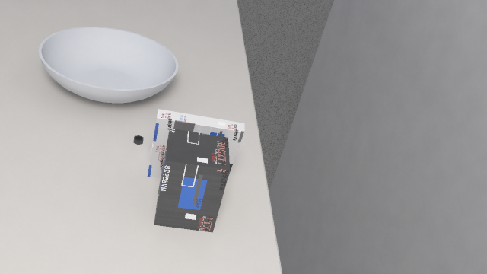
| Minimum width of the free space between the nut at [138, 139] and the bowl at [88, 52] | 4.6 cm |
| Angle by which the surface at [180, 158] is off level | 1° |
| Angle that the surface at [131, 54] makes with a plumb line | 47° |
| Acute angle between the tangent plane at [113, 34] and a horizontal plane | 69° |
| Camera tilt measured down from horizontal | 33° |
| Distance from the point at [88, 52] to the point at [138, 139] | 17.7 cm |
